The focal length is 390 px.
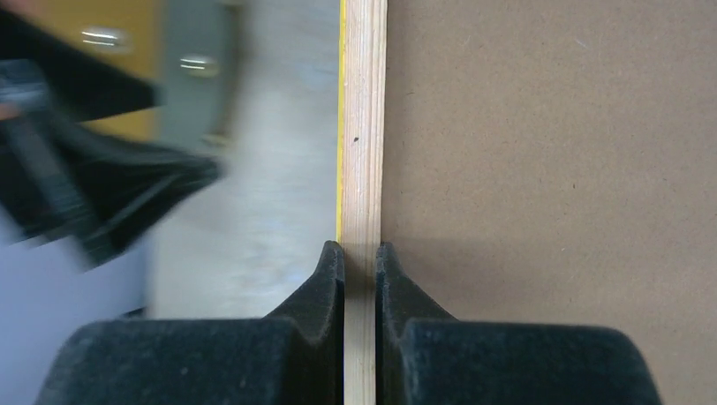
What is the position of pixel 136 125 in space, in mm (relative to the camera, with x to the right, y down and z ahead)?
(-192, -66, 334)

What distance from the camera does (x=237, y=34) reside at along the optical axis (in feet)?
1.330

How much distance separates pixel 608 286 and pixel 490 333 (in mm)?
151

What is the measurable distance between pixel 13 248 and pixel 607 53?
0.540 meters

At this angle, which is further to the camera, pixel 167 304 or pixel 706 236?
pixel 167 304

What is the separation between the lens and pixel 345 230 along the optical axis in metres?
0.128

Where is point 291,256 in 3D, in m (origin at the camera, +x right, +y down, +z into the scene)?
(-0.070, 0.057, 0.402)

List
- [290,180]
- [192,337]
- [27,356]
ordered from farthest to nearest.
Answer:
[27,356], [290,180], [192,337]

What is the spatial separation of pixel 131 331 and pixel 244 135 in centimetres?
40.3

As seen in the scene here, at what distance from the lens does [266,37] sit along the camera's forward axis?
0.389 meters

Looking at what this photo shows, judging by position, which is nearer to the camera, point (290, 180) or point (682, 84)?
point (682, 84)

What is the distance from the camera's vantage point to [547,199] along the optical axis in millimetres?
148

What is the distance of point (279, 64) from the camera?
1.263 ft

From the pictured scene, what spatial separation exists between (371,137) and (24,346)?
0.536 meters

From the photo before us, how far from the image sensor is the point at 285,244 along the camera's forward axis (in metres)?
0.405

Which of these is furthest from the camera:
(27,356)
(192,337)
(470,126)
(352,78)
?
(27,356)

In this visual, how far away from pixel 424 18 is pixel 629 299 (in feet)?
0.455

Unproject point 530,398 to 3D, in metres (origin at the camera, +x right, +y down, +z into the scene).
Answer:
(0.014, 0.015, 0.029)

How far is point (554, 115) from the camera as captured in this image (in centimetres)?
14.5

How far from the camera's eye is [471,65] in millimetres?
143

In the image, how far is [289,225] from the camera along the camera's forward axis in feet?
1.311

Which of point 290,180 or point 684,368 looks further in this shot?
point 290,180

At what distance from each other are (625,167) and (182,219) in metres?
0.457
